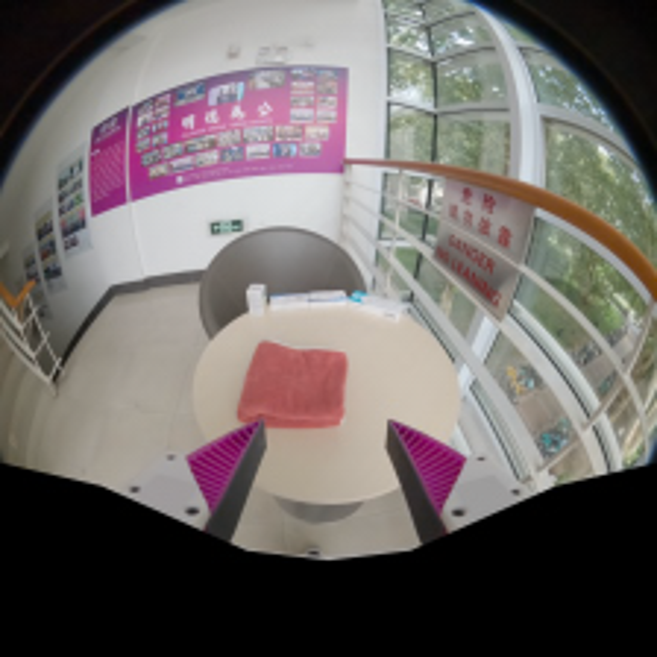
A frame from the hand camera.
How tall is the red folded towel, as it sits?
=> 5 centimeters
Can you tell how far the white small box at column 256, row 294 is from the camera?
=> 67 centimeters
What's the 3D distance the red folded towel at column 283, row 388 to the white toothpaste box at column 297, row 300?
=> 34 centimeters
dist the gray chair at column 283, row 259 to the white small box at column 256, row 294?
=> 68 centimeters
